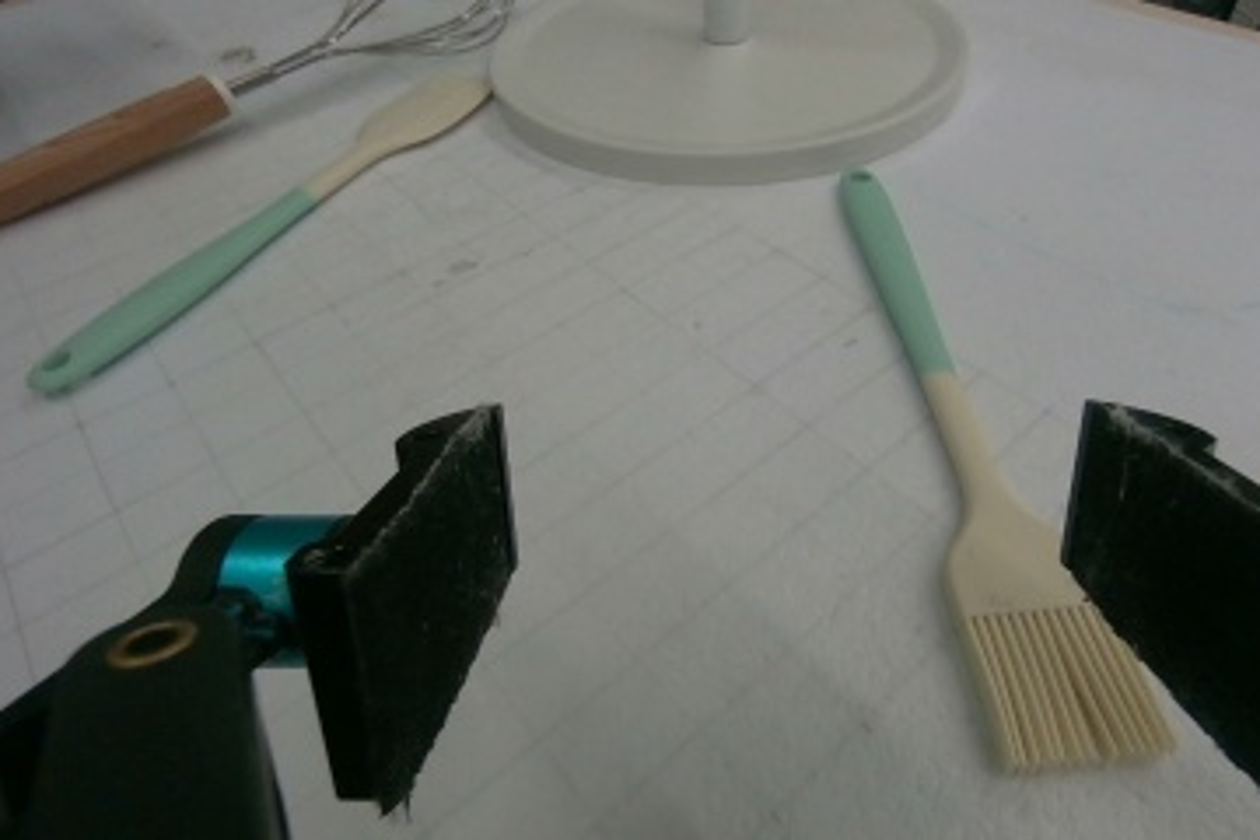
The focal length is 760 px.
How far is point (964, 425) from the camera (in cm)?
18.2
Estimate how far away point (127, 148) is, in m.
0.284
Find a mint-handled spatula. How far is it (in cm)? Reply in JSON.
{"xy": [446, 96], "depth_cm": 32.2}
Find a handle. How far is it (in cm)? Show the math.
Location: (187, 281)
Endpoints: (34, 386), (313, 200)
Size in the image = √((313 - 34)² + (386 - 200)²) = 335 px
Physical size ≈ 10.1 cm
Depth = focal length × physical size / size in the image = 760 × 10.1 / 335 = 22.9 cm
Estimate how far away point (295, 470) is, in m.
0.189
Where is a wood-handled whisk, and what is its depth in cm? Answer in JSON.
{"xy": [131, 134], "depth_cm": 28.3}
